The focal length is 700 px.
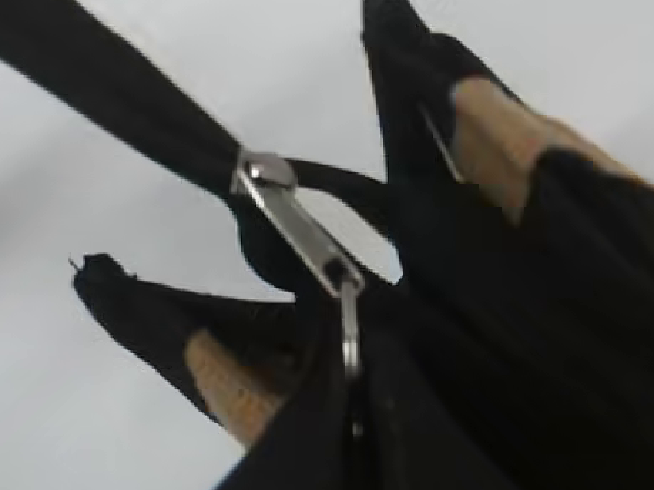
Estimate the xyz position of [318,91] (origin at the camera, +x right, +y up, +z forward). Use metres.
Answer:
(-0.005, 0.083, 0.381)

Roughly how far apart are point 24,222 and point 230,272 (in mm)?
145

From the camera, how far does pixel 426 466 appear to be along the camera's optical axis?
0.08 meters

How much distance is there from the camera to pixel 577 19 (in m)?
0.34

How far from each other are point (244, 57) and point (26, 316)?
18.9 cm

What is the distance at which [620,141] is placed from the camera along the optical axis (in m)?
0.31

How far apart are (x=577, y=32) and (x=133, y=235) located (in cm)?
25.4

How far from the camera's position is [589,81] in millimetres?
323

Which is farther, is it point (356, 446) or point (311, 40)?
point (311, 40)

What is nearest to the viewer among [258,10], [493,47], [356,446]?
[356,446]

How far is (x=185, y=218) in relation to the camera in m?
0.38

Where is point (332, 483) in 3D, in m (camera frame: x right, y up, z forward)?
(0.001, -0.026, 0.077)

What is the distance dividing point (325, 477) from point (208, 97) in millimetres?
356

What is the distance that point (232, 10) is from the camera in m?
0.43

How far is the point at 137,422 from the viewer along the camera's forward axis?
0.35 metres

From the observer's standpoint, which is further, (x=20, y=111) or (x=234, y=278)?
(x=20, y=111)

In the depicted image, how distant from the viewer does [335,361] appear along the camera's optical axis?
10.6 cm

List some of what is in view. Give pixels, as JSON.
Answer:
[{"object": "zipper", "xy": [295, 225]}]
